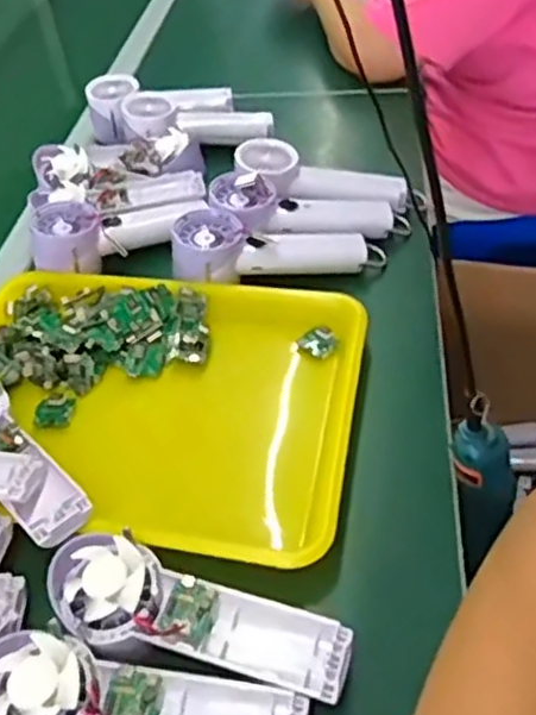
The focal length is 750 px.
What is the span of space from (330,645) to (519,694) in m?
0.151

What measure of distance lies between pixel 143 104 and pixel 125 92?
70 mm

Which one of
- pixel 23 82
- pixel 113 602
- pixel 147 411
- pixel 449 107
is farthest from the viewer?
pixel 23 82

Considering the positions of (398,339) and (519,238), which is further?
(519,238)

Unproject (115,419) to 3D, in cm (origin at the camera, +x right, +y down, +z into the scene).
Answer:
(-11.9, 4.7, 59.0)

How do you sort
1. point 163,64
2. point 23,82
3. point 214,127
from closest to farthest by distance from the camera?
1. point 214,127
2. point 163,64
3. point 23,82

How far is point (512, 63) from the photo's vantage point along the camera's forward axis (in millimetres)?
966

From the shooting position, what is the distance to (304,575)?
0.471 m

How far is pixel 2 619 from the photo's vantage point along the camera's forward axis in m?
0.446

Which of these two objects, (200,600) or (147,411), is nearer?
(200,600)

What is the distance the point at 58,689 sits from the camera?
0.409 m

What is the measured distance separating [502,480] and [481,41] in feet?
2.290

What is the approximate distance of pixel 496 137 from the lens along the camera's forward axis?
3.359ft

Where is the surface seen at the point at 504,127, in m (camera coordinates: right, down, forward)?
(0.328, -0.319, 1.014)

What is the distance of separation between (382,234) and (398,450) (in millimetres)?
197

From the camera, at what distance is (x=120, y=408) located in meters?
0.596

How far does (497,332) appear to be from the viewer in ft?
3.647

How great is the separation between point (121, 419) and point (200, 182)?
0.933 ft

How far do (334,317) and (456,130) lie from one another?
0.547 meters

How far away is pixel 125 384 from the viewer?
60.9 centimetres

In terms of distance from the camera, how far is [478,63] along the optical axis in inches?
38.70

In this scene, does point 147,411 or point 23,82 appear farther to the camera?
point 23,82

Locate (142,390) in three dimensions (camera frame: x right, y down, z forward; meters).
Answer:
(-0.102, 0.025, 0.605)
